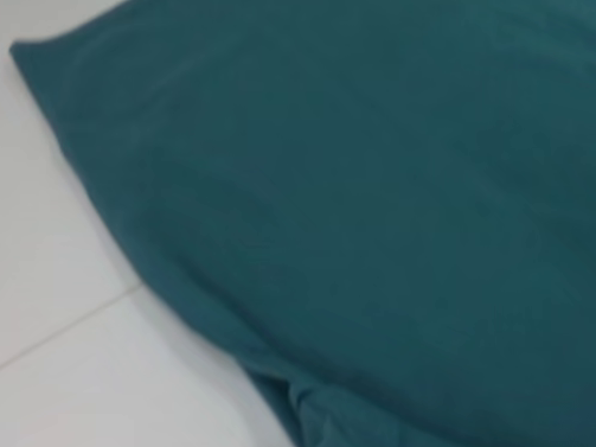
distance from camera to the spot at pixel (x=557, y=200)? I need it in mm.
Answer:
344
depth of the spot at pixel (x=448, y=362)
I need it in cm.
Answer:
30.5
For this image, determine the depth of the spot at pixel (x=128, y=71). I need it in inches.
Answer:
20.7
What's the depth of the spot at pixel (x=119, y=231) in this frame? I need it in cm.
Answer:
41.9
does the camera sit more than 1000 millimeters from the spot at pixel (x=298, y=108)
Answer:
no
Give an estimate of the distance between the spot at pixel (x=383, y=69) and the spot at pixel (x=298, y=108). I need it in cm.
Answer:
5.9
